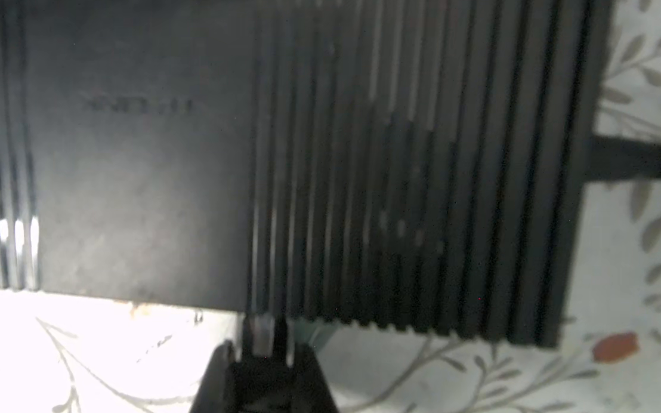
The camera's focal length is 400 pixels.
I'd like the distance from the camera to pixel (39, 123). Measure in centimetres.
Close to 6.1 centimetres.
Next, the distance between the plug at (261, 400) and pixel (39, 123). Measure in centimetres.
My estimate is 6.5 centimetres.
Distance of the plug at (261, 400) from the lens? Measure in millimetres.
85 millimetres from the camera.
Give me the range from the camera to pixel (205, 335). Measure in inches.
Pixel (205, 335) sits about 4.0 inches away.
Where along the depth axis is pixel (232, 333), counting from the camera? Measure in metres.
Its depth is about 0.103 metres.
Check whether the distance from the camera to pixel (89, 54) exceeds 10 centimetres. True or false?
false
